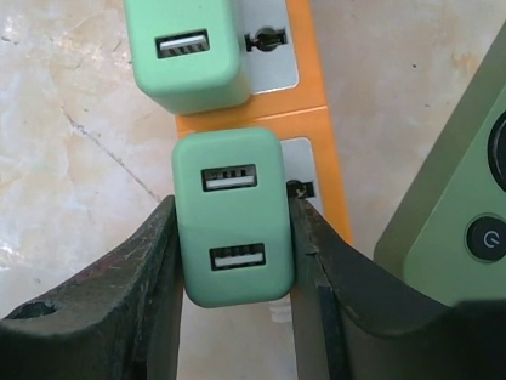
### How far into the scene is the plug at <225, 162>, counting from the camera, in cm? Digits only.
12

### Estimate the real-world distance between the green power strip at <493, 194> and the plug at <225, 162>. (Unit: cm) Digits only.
11

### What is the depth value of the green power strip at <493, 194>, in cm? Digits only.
18

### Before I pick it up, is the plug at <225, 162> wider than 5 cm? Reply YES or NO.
NO

